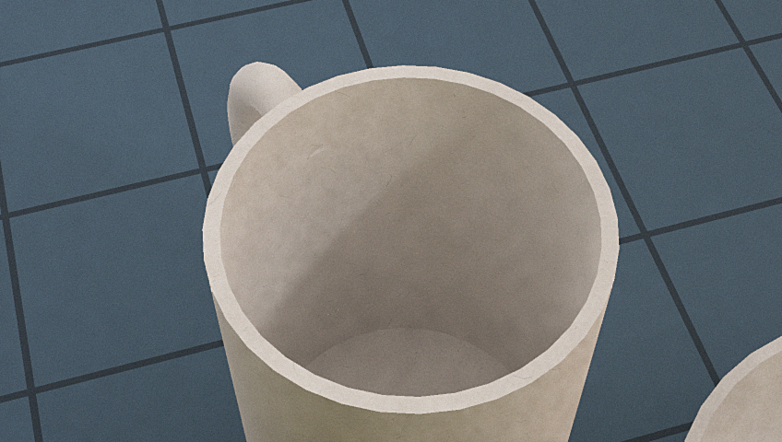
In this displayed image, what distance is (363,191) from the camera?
26.9cm

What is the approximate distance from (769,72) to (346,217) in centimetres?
16.4

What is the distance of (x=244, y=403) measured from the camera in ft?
0.782

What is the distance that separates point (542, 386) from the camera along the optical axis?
0.687ft

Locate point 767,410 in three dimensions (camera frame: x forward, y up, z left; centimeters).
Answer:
(29.6, -4.5, -8.9)

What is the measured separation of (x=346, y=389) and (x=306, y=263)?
0.080 m

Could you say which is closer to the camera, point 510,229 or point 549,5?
point 510,229

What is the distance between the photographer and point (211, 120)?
36.5 centimetres

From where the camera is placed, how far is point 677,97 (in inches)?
14.56

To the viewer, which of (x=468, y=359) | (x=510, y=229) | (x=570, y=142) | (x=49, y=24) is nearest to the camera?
(x=570, y=142)

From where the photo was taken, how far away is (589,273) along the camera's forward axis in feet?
0.766

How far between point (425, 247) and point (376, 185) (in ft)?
0.090

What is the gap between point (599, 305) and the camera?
21.2 cm

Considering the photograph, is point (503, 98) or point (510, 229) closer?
point (503, 98)

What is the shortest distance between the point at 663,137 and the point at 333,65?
0.099 meters

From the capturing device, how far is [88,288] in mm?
334

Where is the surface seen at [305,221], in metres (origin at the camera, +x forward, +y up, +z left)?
(0.267, 0.000, 0.018)
